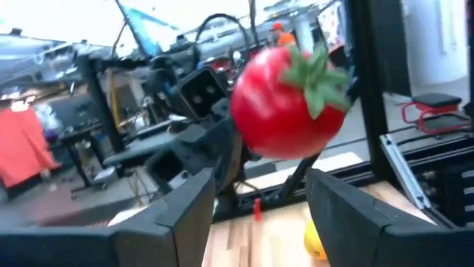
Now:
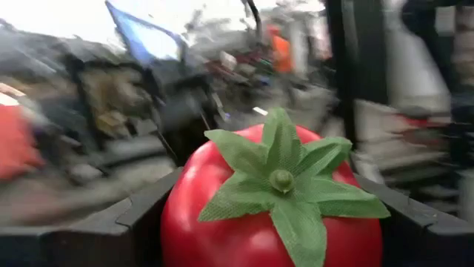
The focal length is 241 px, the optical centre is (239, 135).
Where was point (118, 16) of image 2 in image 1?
[125, 11]
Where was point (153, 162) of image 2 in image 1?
hidden
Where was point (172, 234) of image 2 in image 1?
on the gripper
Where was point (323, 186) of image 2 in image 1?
moved
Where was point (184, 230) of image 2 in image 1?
moved
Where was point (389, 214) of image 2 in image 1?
on the gripper
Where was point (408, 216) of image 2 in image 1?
on the gripper
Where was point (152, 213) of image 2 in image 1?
on the gripper
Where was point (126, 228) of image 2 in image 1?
on the gripper
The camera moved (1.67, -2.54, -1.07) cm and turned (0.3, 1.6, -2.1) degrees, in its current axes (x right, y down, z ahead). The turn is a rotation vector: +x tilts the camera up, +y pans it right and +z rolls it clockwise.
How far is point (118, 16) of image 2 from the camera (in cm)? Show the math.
In image 1: (125, 11)
Lens distortion: small
Corrected for the turn = (125, 11) rotated by (-0.3, -1.6, 2.1) degrees = (122, 7)
Disparity in y = 7 - 16 = -9 px, too small to triangulate
Depth by eye ~ 80.0 cm
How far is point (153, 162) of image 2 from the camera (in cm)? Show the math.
In image 1: hidden, so can't triangulate
Depth by eye ~ 94.8 cm
